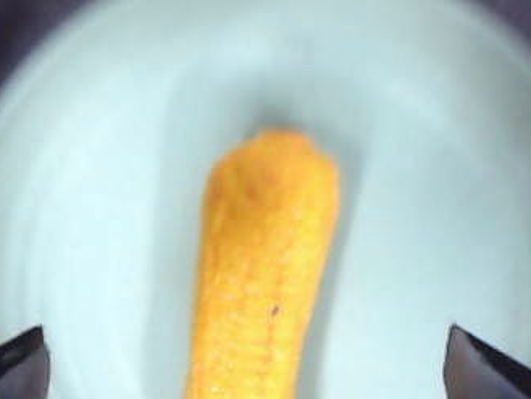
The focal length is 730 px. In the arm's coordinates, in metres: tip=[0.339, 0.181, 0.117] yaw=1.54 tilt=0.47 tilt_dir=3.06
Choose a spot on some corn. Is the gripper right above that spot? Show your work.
Corn: at (271, 194)
Spot straight below the gripper: (242, 323)
Offset right in the image ≈ 0.007 m
Offset up in the image ≈ 0.034 m
Image right, in the arm's axes = (cos(yaw), sin(yaw)) = (cos(1.54), sin(1.54)) = (0.031, 1.000)
Image up, in the arm's axes = (-sin(yaw), cos(yaw)) = (-1.000, 0.031)
Move = offset right × image right + offset up × image up = 0.007 × (0.031, 1.000) + 0.034 × (-1.000, 0.031) = (-0.034, 0.008) m
Goal = tip + move = (0.339, 0.181) + (-0.034, 0.008) = (0.305, 0.189) m
Length of the move = √((-0.034)² + 0.008²) = 0.035 m
Lined up (within 0.02 m)? 0.035 ≥ 0.02, so no
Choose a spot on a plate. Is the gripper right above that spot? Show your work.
Plate: at (483, 223)
Spot straight below the gripper: (242, 323)
Offset right in the image ≈ 0.077 m
Offset up in the image ≈ 0.030 m
Image right, in the arm's axes = (cos(yaw), sin(yaw)) = (cos(1.54), sin(1.54)) = (0.031, 1.000)
Image up, in the arm's axes = (-sin(yaw), cos(yaw)) = (-1.000, 0.031)
Move = offset right × image right + offset up × image up = 0.077 × (0.031, 1.000) + 0.030 × (-1.000, 0.031) = (-0.028, 0.078) m
Goal = tip + move = (0.339, 0.181) + (-0.028, 0.078) = (0.311, 0.259) m
Length of the move = √((-0.028)² + 0.078²) = 0.083 m
Lined up (within 0.02 m)? 0.083 ≥ 0.02, so no
